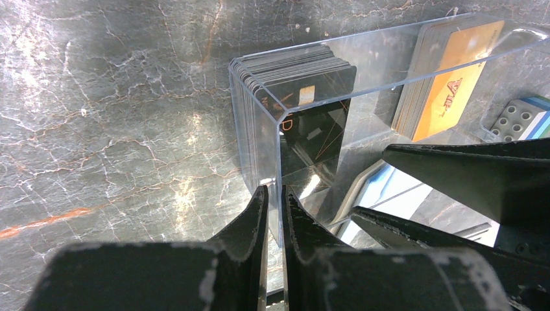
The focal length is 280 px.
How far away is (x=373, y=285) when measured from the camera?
0.101ft

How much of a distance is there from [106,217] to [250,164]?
0.308 feet

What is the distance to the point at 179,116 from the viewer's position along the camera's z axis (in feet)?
0.51

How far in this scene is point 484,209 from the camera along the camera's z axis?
0.528 feet

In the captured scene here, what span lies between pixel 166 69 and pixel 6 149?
79 millimetres

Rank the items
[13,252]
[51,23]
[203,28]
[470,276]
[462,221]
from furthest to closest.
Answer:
[462,221]
[13,252]
[203,28]
[51,23]
[470,276]

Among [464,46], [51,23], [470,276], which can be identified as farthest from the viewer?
[464,46]

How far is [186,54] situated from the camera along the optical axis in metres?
0.14

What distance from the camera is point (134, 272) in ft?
0.10

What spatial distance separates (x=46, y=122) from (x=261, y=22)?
0.11 metres

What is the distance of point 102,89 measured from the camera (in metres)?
0.13

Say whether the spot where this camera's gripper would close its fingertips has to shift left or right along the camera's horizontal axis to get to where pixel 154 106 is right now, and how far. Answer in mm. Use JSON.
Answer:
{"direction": "left", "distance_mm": 62}

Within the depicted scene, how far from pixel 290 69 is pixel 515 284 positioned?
0.12m

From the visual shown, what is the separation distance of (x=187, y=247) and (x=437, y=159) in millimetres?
146

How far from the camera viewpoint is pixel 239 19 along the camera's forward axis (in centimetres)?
13.8

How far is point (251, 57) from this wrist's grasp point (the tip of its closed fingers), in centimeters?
7.3

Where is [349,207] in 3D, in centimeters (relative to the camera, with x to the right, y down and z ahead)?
(6.3, 4.6, 25.4)

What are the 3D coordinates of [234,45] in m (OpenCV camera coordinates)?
(-0.023, -0.058, 0.144)

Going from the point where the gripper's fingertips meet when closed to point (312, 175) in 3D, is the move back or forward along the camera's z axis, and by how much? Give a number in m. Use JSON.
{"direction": "forward", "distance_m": 0.026}

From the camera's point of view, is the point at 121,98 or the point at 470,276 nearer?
the point at 470,276

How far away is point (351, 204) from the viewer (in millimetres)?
251

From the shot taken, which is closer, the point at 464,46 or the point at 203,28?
the point at 203,28

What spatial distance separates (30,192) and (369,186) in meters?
0.23

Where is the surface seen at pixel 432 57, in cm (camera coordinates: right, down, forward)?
(10.1, -6.6, 18.5)

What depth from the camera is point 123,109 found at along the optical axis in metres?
0.14

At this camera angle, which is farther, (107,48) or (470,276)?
(107,48)

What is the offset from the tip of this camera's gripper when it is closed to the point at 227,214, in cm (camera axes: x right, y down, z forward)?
(-3.8, 2.7, 7.1)
